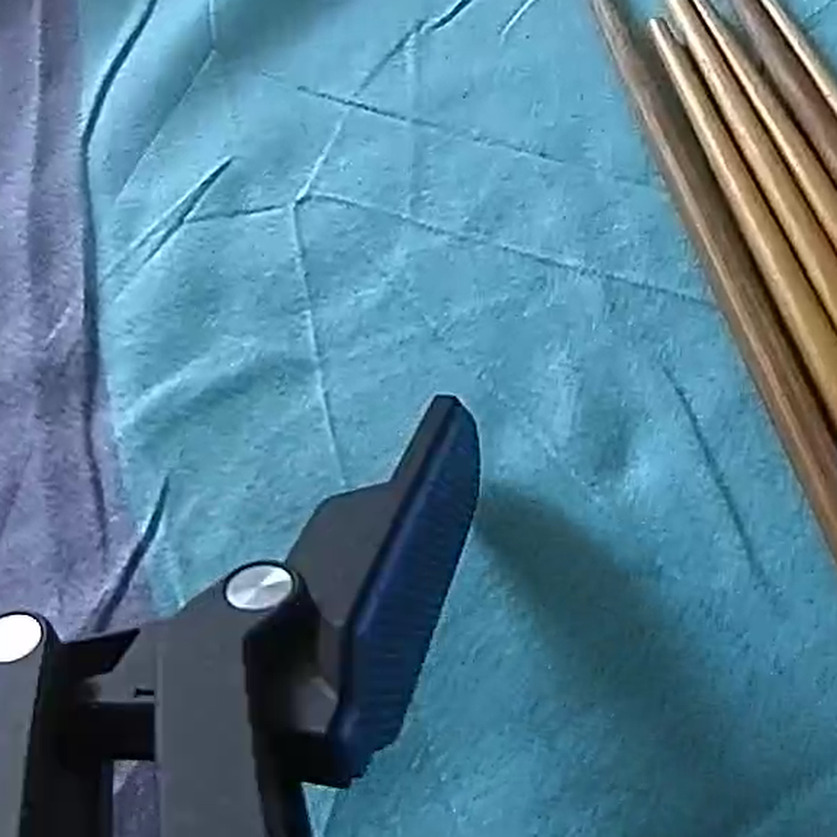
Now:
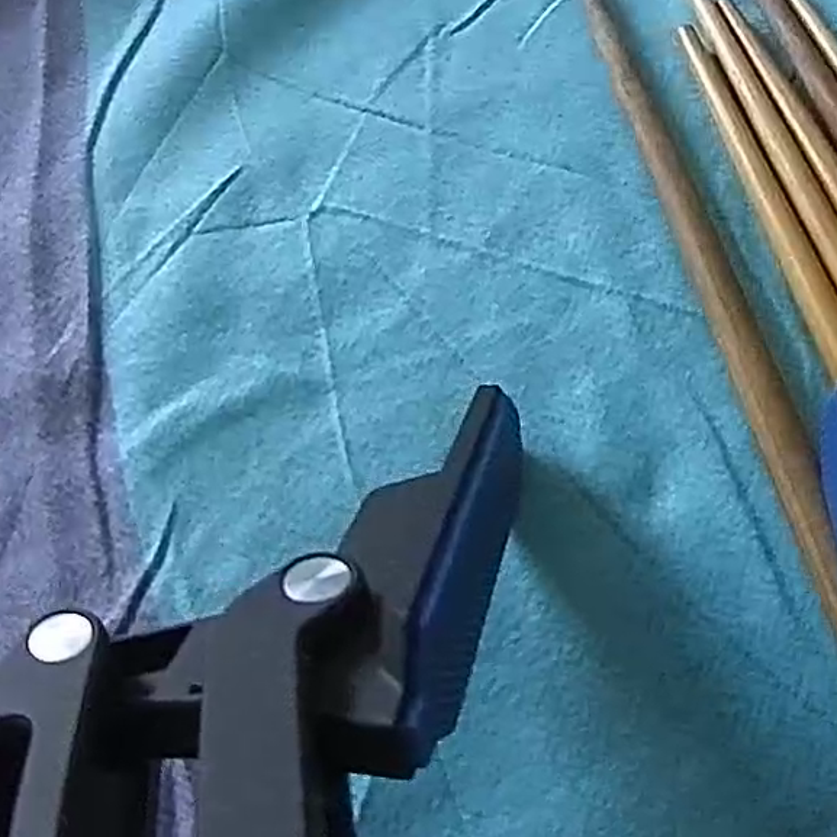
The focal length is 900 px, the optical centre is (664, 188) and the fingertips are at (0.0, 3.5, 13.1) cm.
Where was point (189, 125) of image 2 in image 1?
[182, 118]
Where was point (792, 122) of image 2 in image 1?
[760, 108]
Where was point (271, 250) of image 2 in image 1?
[261, 235]
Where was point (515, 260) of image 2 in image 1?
[494, 242]
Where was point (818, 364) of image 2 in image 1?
[787, 339]
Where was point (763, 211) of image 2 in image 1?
[732, 192]
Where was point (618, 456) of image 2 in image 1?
[592, 426]
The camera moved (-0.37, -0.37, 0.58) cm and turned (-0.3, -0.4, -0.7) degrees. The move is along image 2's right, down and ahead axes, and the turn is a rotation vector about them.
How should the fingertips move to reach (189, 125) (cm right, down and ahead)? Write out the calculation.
Match in image 1: (182, 118)
Lens distortion: too large to triangulate
Estimated depth ≈ 15.1 cm
Right of the camera ≈ -8.9 cm
Down from the camera ≈ -1.2 cm
Offset = (right, down, depth) − fingertips = (-8.9, -1.2, 15.1) − (0.0, 3.5, 13.1) = (-8.9, -4.7, 2.0) cm
Would closing now pinch that exact spot? no
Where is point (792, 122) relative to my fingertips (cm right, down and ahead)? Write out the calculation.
Match in image 1: (760, 108)
Lens distortion: small
With the camera's turn undone = (760, 108) rotated by (0.3, 0.4, 0.7) degrees = (767, 104)
Parallax in x = 767 − 792 = -25 px
Pixels from centre = 767 − 664 = 103 px
Depth = (focal length × move right − pixels from centre × move ahead) / parallax = (900 × (-0.37) − 103 × 0.58) / (-25) = (-333 − 59.74) / (-25) = -392.74 / (-25) = 15.7 cm
Right of the camera = (x − centre x) × depth / focal length = (792 − 664) × 15.7 / 900 = 2.2 cm
Down from the camera = (y − centre y) × depth / focal length = (122 − 188) × 15.7 / 900 = -1.2 cm
Offset = (right, down, depth) − fingertips = (2.2, -1.2, 15.7) − (0.0, 3.5, 13.1) = (2.2, -4.7, 2.6) cm
Would closing now pinch that exact spot? no
